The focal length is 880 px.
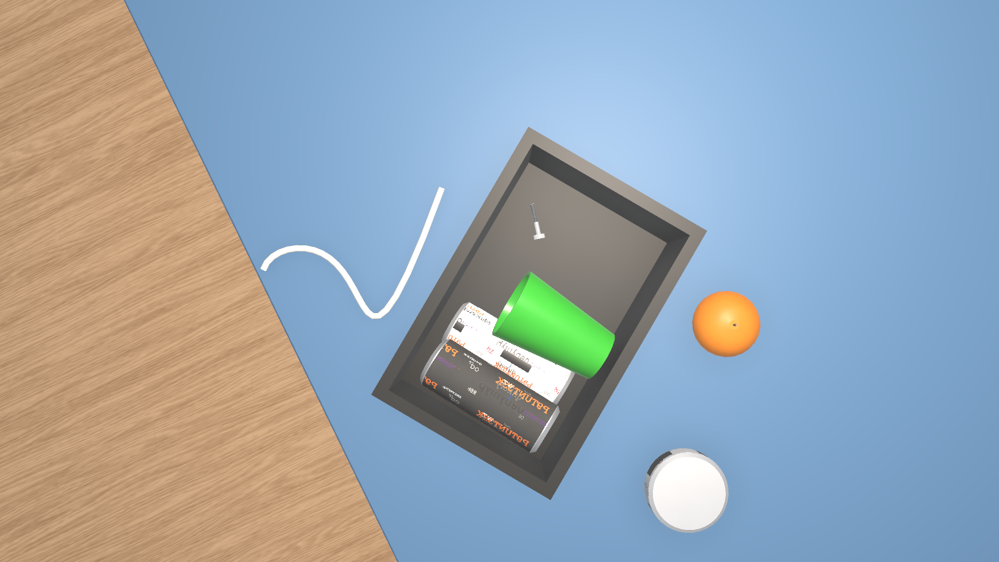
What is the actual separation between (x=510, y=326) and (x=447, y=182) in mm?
213

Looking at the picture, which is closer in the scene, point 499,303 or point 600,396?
point 600,396

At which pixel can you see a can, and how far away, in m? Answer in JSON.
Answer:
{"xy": [506, 354], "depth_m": 0.880}

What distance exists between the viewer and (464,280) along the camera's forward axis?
96.7 cm

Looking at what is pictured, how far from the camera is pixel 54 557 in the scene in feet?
5.713

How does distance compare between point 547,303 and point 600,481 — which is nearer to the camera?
point 547,303

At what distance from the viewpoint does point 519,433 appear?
840mm

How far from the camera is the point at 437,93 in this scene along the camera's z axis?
974 mm

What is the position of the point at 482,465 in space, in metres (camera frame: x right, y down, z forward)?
(-0.018, 0.202, 0.966)

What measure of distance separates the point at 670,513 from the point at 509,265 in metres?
0.315

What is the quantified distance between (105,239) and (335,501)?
2.276ft

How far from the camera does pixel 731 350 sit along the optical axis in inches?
35.99

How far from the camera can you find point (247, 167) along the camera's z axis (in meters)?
0.973

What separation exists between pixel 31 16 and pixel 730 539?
164.7cm

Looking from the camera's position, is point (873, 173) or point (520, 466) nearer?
point (520, 466)

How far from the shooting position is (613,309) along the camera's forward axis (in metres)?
0.966

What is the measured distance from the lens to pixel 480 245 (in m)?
0.968

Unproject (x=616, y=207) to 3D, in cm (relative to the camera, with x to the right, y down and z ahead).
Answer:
(12.4, -7.8, 92.8)
